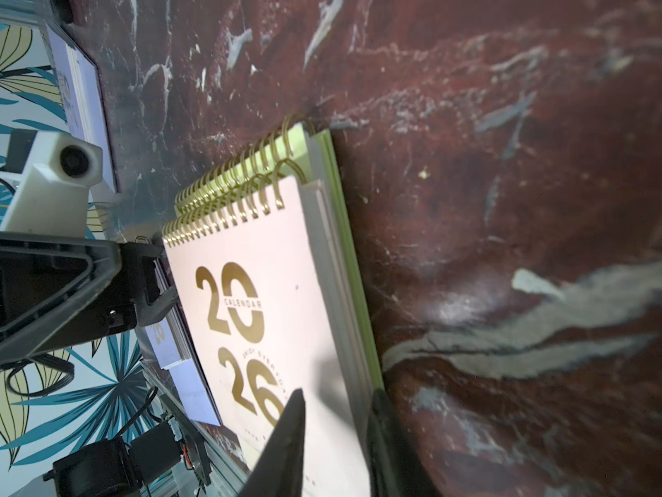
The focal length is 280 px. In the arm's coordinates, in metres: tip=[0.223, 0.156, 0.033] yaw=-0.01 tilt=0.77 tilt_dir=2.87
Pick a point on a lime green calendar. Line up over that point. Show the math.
Lime green calendar: pixel (326, 146)
Going straight down, the gripper lands at: (341, 399)
Offset right in the picture ≈ -0.023 m
Offset up in the picture ≈ 0.079 m
Picture right, in the arm's axes = (cos(yaw), sin(yaw)) = (cos(-0.01), sin(-0.01)) = (1.000, -0.010)
Picture up, in the arm's axes = (-sin(yaw), cos(yaw)) = (0.010, 1.000)
Move = offset right × picture right + offset up × picture up = -0.023 × (1.000, -0.010) + 0.079 × (0.010, 1.000) = (-0.022, 0.079) m
Target = tip + move = (0.223, 0.156) + (-0.022, 0.079) = (0.201, 0.235) m
Distance to move = √((-0.022)² + 0.079²) = 0.082 m
Already lined up (within 0.02 m)? 0.082 ≥ 0.02, so no
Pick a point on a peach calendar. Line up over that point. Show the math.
Peach calendar: pixel (254, 279)
Going straight down, the gripper lands at: (341, 399)
Offset right in the picture ≈ -0.045 m
Offset up in the picture ≈ 0.031 m
Picture right, in the arm's axes = (cos(yaw), sin(yaw)) = (cos(-0.01), sin(-0.01)) = (1.000, -0.010)
Picture up, in the arm's axes = (-sin(yaw), cos(yaw)) = (0.010, 1.000)
Move = offset right × picture right + offset up × picture up = -0.045 × (1.000, -0.010) + 0.031 × (0.010, 1.000) = (-0.045, 0.031) m
Target = tip + move = (0.223, 0.156) + (-0.045, 0.031) = (0.178, 0.187) m
Distance to move = √((-0.045)² + 0.031²) = 0.055 m
Already lined up (within 0.02 m)? 0.055 ≥ 0.02, so no
